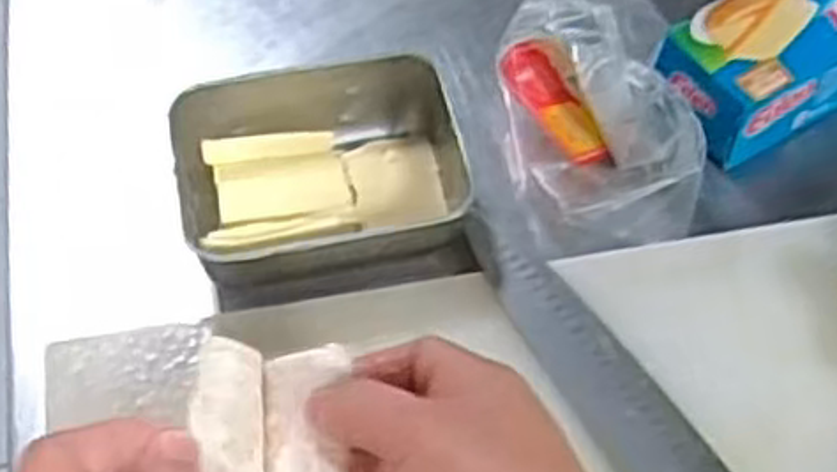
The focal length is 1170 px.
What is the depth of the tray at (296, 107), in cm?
57.1
